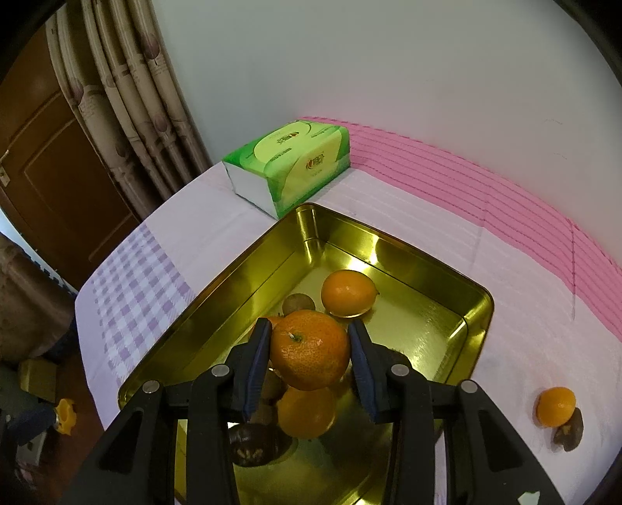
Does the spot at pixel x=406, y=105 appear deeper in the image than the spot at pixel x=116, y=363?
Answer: yes
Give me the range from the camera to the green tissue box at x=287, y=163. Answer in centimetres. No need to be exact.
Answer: 23
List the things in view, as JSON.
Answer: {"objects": ["gripper", "tray", "orange fruits", "dark roundish items", "tissue box", "table", "tablecloth", "curtain", "door", "wall"]}
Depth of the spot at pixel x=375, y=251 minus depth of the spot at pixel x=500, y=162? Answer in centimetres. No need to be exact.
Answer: -6
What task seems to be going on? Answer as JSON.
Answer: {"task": "gripping an orange fruit over a tray"}
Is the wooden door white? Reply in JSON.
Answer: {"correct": false, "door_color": "brown"}
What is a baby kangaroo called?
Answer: A joey
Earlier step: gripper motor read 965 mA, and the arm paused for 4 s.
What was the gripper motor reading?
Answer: 965 mA
